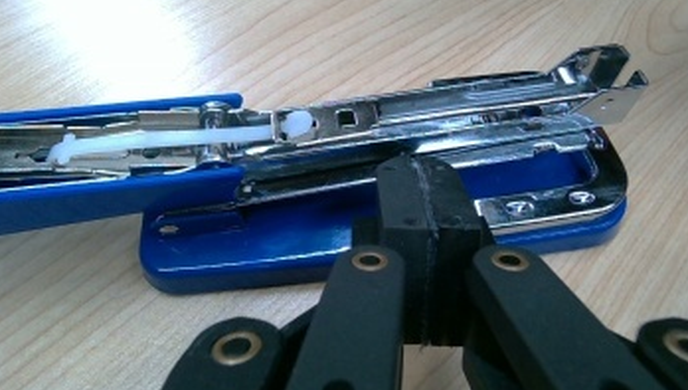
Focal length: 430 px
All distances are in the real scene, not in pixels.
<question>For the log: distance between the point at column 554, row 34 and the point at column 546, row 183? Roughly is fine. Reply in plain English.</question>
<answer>My estimate is 0.09 m.</answer>
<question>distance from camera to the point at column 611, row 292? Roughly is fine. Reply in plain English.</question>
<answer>Estimated at 0.11 m.</answer>
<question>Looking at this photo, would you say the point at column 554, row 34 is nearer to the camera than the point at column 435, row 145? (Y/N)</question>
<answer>N.</answer>
